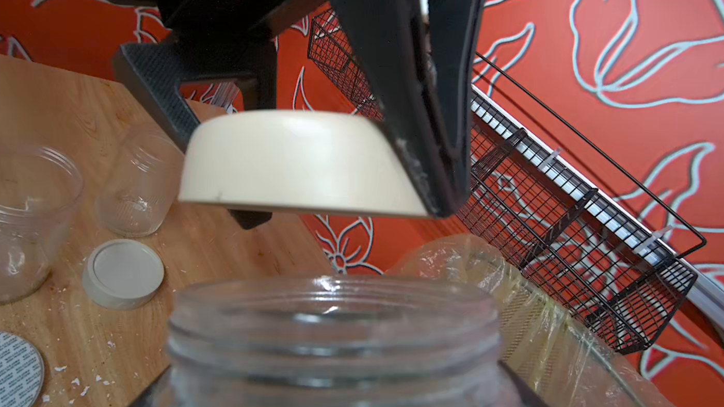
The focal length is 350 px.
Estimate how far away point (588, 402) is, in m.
0.329
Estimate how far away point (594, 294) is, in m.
0.474
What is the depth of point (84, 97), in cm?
59.1
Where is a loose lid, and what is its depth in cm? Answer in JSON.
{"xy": [122, 274], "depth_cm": 39.4}
